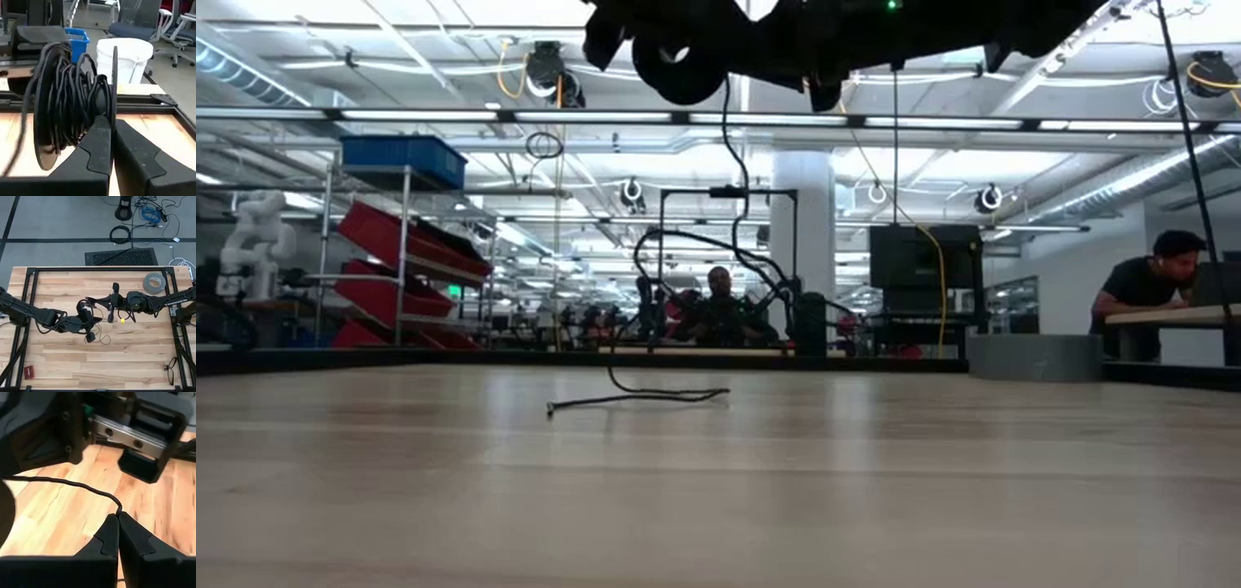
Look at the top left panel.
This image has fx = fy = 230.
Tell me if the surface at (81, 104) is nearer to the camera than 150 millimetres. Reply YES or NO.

YES

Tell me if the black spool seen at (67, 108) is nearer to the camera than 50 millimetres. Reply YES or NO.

NO

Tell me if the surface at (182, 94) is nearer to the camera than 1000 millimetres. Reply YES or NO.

NO

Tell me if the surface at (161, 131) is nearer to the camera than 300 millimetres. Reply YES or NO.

NO

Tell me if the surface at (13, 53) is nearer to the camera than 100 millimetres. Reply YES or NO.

NO

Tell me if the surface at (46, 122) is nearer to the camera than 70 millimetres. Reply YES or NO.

NO

